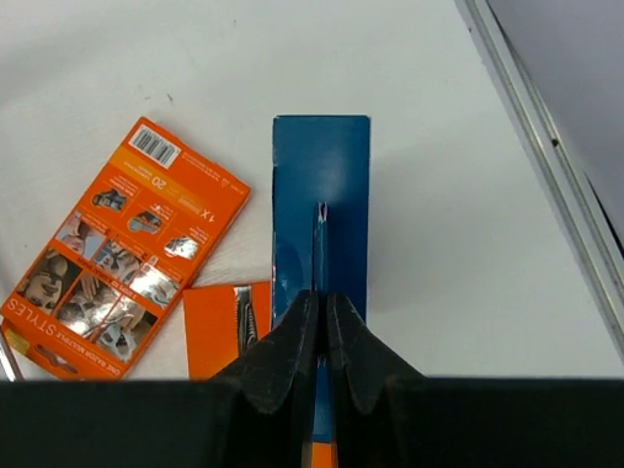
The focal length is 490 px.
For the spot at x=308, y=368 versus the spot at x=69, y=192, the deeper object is the spot at x=69, y=192.
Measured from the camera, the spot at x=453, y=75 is 41.2 centimeters away.
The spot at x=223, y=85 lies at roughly 39.3 centimeters from the camera.
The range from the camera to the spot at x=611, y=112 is 38.4 centimeters.
